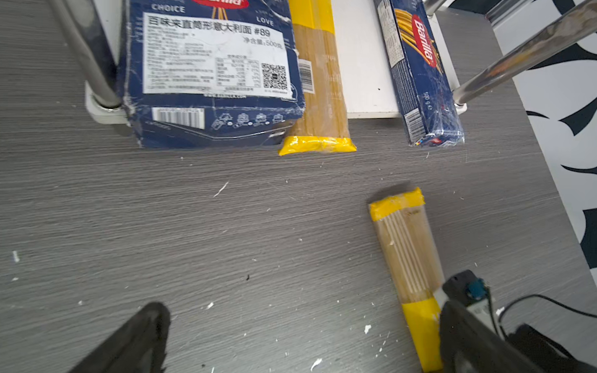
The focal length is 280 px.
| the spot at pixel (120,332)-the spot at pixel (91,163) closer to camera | The spot at pixel (120,332). |
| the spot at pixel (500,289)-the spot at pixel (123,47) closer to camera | The spot at pixel (123,47). |
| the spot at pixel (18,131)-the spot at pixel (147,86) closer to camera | The spot at pixel (147,86). |
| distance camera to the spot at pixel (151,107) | 20.0 cm. |
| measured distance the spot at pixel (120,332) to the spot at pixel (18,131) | 30.9 cm. |
